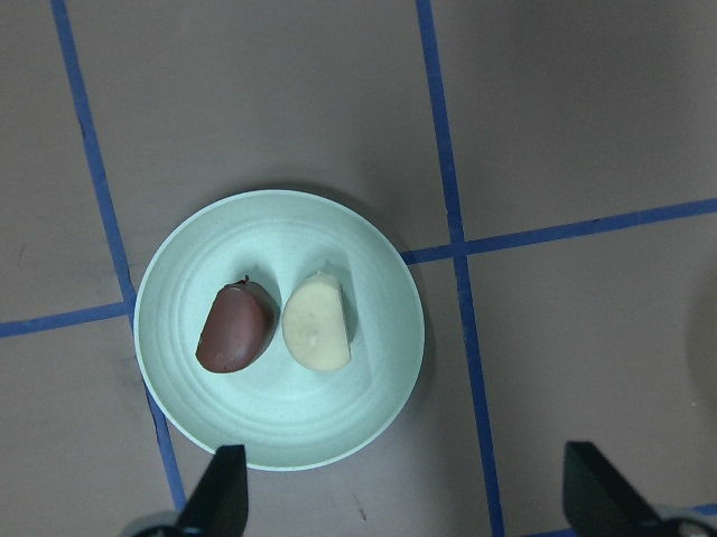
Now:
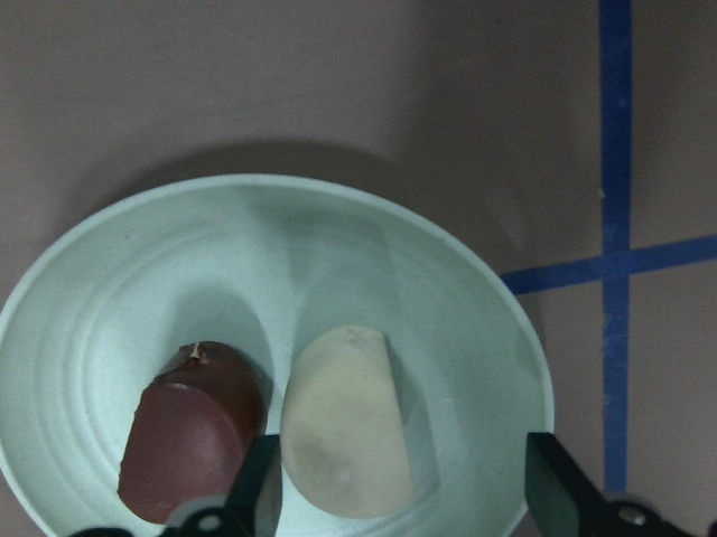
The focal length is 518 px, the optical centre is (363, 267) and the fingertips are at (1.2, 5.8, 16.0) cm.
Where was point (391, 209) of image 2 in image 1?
[340, 208]
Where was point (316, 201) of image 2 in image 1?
[306, 206]
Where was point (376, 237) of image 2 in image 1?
[335, 227]
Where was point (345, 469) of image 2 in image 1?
[313, 336]
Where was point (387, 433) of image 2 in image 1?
[335, 317]
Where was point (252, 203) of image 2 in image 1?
[276, 207]
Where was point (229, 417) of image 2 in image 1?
[258, 308]
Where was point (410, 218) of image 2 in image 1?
[349, 213]
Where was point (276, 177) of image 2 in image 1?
[287, 191]
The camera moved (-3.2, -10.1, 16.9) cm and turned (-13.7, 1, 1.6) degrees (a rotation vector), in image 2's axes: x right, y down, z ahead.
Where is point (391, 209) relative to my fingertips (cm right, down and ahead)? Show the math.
Same point in image 1: (340, 208)
Lens distortion: small
Corrected for the turn = (340, 208) rotated by (13.7, -1, -1.6) degrees = (326, 77)
Parallax in y = 77 - 209 = -132 px
Pixels from centre = 77 - 267 = -190 px
Depth = (focal length * move down - pixels from centre * move ahead) / parallax = (518 * (-10.1) - (-190) * 16.9) / (-132) = (-5231.8 - (-3211)) / (-132) = -2020.8 / (-132) = 15.3 cm
Right of the camera = (x - centre x) * depth / focal length = (391 - 363) * 15.3 / 518 = 0.8 cm
Down from the camera = (y - centre y) * depth / focal length = (209 - 267) * 15.3 / 518 = -1.7 cm
Offset = (right, down, depth) - fingertips = (0.8, -1.7, 15.3) - (1.2, 5.8, 16.0) = (-0.4, -7.5, -0.7) cm
Between the fingers? no
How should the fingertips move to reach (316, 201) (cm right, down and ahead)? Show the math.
Same point in image 1: (306, 206)
Lens distortion: small
Corrected for the turn = (306, 206) rotated by (13.7, -1, -1.6) degrees = (290, 76)
Parallax in y = 76 - 201 = -125 px
Pixels from centre = 76 - 267 = -191 px
Depth = (focal length * move down - pixels from centre * move ahead) / parallax = (518 * (-10.1) - (-191) * 16.9) / (-125) = (-5231.8 - (-3227.9)) / (-125) = -2003.9 / (-125) = 16.0 cm
Right of the camera = (x - centre x) * depth / focal length = (316 - 363) * 16.0 / 518 = -1.5 cm
Down from the camera = (y - centre y) * depth / focal length = (201 - 267) * 16.0 / 518 = -2.0 cm
Offset = (right, down, depth) - fingertips = (-1.5, -2.0, 16.0) - (1.2, 5.8, 16.0) = (-2.7, -7.8, 0.0) cm
Between the fingers? no
